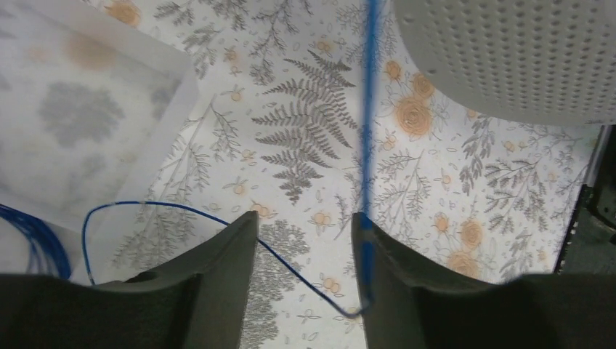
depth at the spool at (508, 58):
11 centimeters.
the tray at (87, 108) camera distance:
26 centimeters.
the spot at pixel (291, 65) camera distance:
32 centimeters.
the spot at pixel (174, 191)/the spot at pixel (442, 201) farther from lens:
The spot at pixel (442, 201).
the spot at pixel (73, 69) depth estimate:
27 centimeters.
